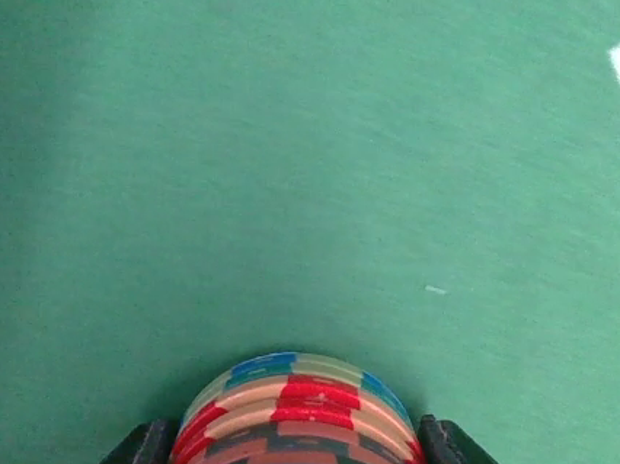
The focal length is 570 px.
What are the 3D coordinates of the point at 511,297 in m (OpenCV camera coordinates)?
(0.033, 0.011, 0.094)

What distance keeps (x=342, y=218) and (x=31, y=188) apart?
0.149 ft

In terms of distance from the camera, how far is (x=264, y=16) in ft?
0.26

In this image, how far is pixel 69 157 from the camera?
0.261 ft

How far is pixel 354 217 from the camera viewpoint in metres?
0.09

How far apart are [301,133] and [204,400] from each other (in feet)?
0.14

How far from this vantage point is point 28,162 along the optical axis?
0.08m

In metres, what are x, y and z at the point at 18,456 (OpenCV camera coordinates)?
(-0.048, 0.037, 0.091)

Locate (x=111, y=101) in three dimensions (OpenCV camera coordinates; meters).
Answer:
(-0.027, -0.018, 0.078)

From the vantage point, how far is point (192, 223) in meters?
0.08

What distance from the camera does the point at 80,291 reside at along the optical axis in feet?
0.28

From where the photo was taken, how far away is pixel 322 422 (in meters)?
0.07

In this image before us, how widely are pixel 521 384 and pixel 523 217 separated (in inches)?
1.19

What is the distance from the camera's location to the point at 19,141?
0.08m

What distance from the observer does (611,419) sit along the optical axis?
103 mm

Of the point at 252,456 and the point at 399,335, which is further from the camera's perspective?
the point at 399,335

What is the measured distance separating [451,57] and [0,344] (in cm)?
8.0

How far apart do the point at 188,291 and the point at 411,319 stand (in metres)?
0.04

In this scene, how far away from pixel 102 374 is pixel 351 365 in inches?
1.56

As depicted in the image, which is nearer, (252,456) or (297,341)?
(252,456)
